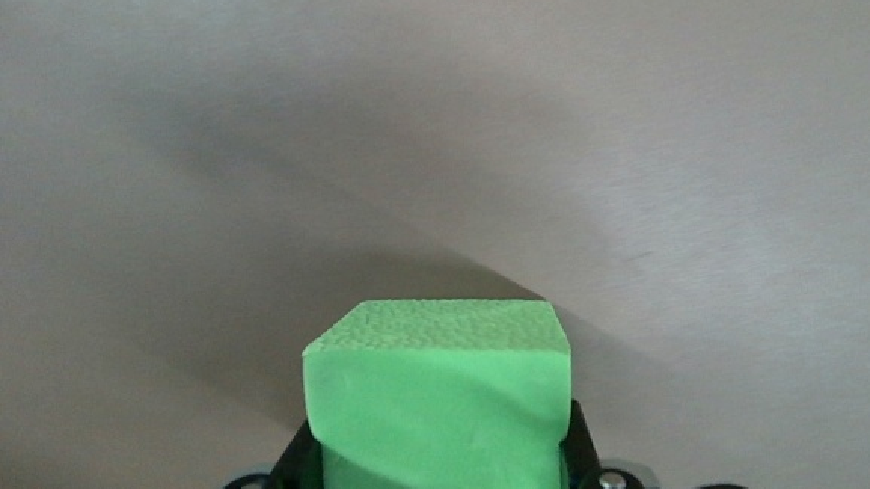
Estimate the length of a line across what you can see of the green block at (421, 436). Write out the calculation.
Real size ≈ 5.7 cm
Edge pixels: (315, 436), (563, 436)
Apparent size = 563 − 315 = 248 px
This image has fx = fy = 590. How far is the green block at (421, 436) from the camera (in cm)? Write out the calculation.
Distance = focal length × real size / apparent size = 590 × 5.7 / 248 = 13.6 cm
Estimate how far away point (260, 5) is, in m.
0.19
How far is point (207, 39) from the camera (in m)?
0.19
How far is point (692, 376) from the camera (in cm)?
19.6
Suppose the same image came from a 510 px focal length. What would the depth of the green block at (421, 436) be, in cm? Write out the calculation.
Distance = focal length × real size / apparent size = 510 × 5.7 / 248 = 11.7 cm
